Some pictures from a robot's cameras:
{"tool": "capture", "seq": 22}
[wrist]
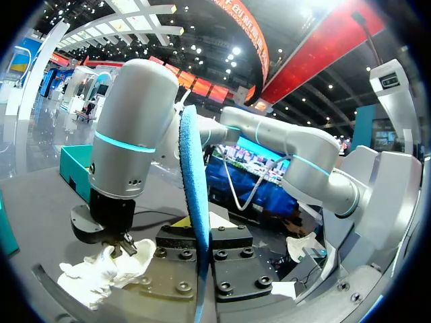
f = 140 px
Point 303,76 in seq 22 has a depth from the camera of 3.09 meters.
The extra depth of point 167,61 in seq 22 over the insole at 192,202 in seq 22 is 5.29 meters.
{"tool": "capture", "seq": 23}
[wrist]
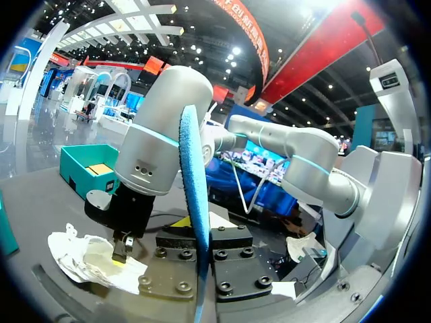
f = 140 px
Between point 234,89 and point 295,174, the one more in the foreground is point 295,174.
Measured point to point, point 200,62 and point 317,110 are 5.71 meters apart.
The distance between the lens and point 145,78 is 5.46 meters.
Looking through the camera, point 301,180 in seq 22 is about 0.28 meters away.
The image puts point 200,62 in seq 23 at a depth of 5.33 meters.
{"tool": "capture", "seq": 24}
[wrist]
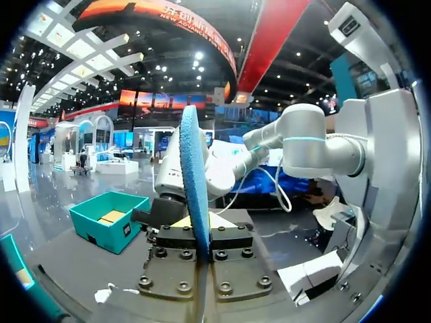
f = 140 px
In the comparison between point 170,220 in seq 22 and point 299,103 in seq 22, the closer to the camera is point 170,220 in seq 22.
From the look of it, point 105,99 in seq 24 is 5.46 meters from the camera.
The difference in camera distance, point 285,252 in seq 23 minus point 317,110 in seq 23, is -2.89 meters.
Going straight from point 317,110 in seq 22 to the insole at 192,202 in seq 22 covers 6.96 meters.
